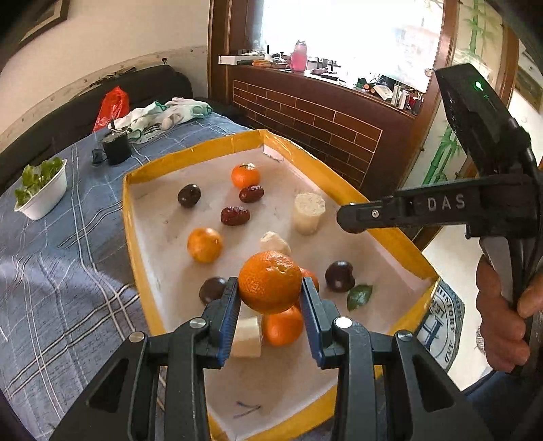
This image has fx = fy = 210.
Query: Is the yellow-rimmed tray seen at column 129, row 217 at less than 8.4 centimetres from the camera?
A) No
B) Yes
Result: A
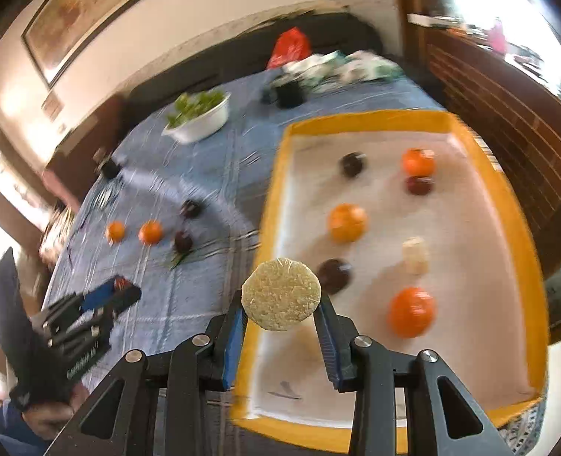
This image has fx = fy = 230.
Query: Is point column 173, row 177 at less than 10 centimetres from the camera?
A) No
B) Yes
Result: A
